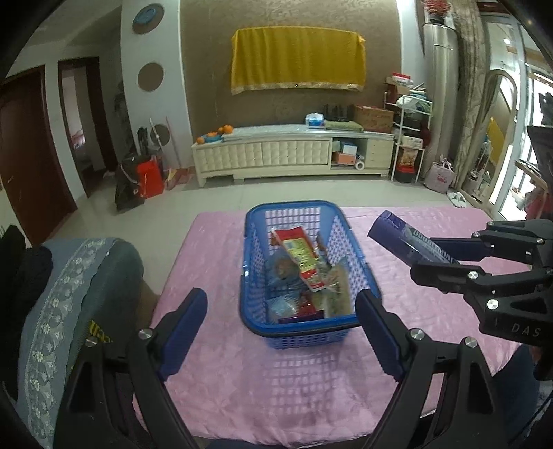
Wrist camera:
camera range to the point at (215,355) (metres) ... 0.295
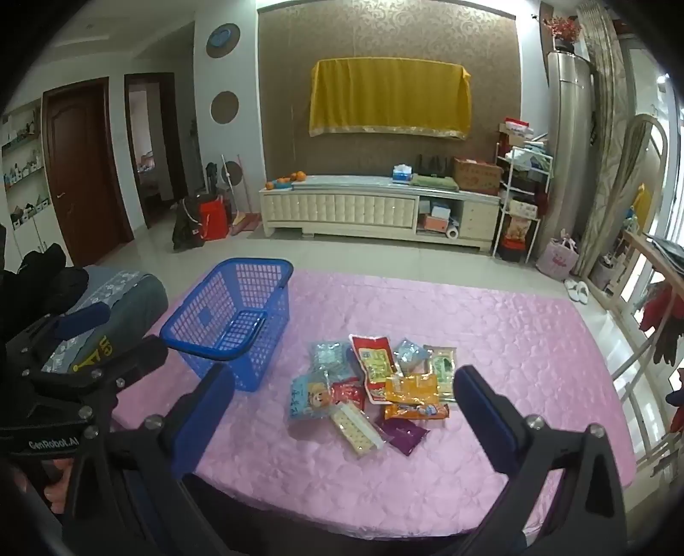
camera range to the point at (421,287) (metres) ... 0.642
